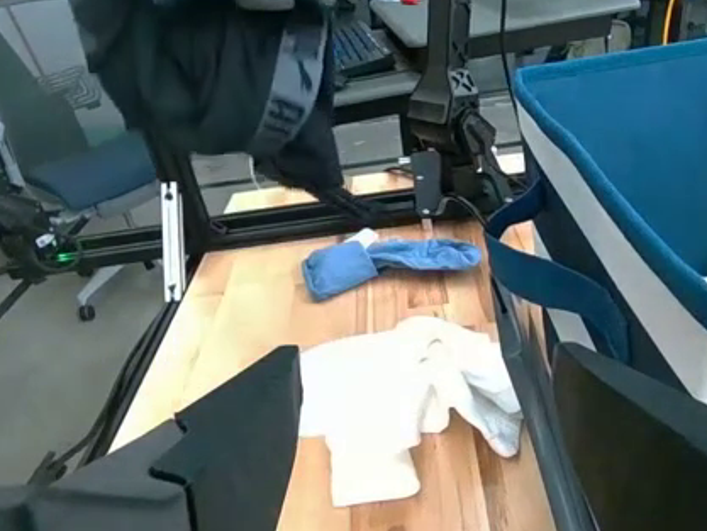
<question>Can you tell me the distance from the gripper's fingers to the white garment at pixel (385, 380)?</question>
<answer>Close to 35.1 centimetres.</answer>
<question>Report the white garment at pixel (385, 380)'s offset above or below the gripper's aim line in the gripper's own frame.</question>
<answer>Go 18.8 centimetres down.</answer>
